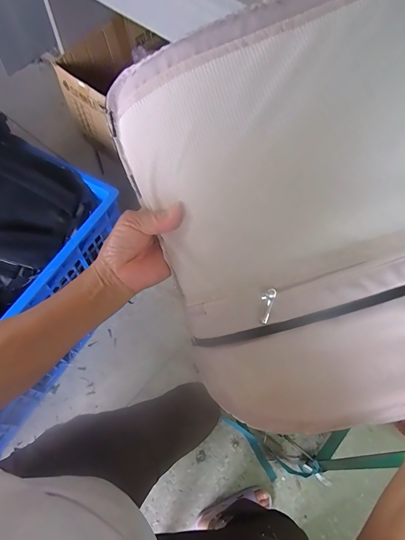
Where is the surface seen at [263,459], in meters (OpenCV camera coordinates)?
(0.194, 0.602, 0.912)

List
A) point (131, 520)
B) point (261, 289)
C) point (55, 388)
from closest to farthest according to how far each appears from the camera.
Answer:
point (261, 289) < point (131, 520) < point (55, 388)

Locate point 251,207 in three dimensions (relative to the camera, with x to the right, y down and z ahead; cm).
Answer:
(4.2, -4.9, 28.8)

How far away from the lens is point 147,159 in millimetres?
322

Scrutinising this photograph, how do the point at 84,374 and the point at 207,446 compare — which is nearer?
the point at 207,446

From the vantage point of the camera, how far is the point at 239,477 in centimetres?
87.9

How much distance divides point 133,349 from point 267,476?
24.04 inches

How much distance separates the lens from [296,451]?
36.30 inches

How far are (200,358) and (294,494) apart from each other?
2.817ft

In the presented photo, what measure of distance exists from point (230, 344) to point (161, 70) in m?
0.245

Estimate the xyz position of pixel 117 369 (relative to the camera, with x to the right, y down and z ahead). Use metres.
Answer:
(-0.297, 0.356, 1.065)

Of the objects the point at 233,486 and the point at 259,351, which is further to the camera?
the point at 233,486

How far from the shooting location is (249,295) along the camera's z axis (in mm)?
282

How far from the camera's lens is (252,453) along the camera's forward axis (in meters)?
0.919

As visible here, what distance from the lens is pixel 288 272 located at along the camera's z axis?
27.4 cm

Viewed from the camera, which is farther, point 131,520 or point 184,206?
point 131,520

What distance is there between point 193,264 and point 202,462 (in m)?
0.852

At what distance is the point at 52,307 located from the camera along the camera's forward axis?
305mm

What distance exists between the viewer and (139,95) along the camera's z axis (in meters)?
0.316

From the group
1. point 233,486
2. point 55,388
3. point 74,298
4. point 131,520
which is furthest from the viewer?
point 55,388

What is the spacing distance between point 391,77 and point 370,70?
0.017 meters

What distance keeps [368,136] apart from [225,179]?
0.119 meters

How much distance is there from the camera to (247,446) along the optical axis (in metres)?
0.930
